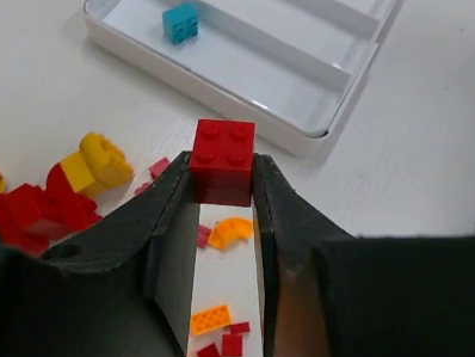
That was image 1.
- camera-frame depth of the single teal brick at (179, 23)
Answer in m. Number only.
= 0.462
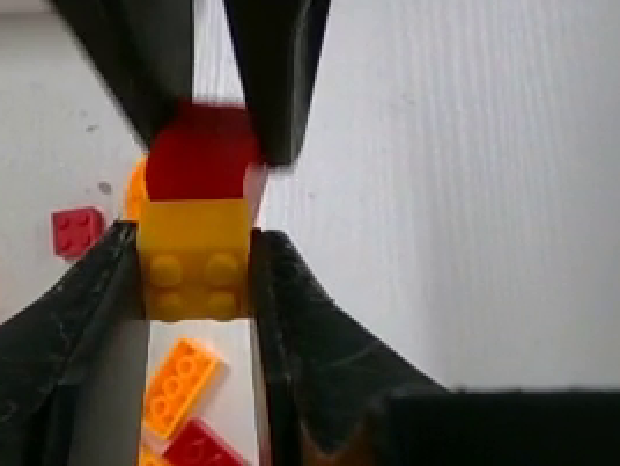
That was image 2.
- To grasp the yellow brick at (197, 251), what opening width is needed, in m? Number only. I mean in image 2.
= 0.015
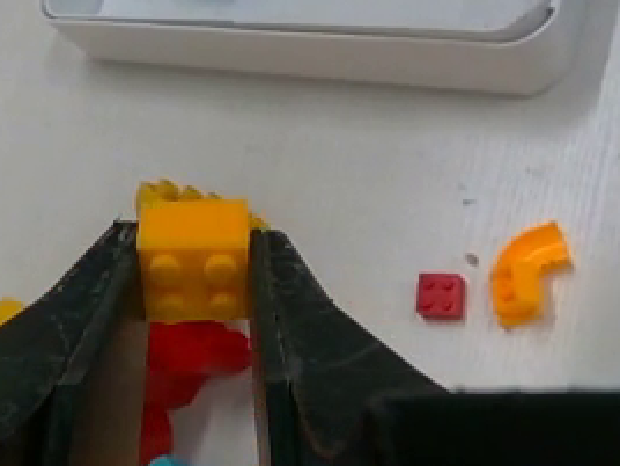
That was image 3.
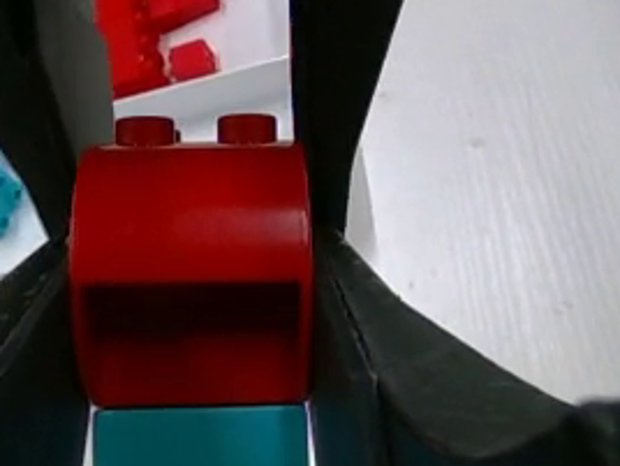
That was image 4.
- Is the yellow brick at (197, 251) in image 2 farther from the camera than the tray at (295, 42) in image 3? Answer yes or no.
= no
